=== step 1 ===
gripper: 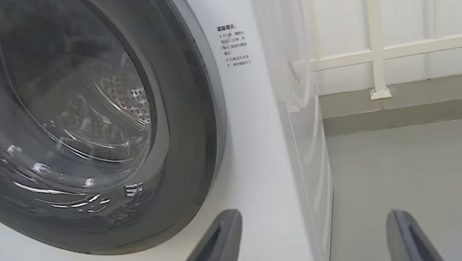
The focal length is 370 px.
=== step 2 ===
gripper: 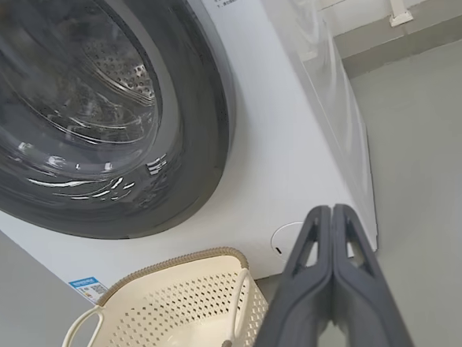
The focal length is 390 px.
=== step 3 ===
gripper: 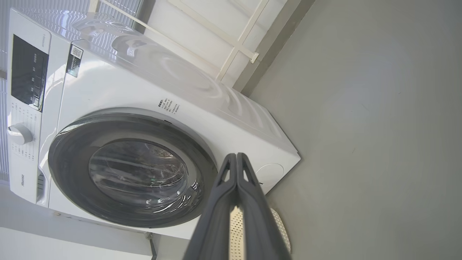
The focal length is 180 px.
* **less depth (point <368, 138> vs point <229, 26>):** Point <368, 138>
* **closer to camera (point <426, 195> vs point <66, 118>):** Point <426, 195>
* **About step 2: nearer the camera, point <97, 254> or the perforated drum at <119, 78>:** The perforated drum at <119, 78>
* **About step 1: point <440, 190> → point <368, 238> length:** 24.2 centimetres
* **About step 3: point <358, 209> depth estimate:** 40.3 centimetres
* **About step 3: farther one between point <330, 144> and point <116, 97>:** Point <330, 144>
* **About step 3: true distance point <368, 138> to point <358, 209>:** 17.5 centimetres
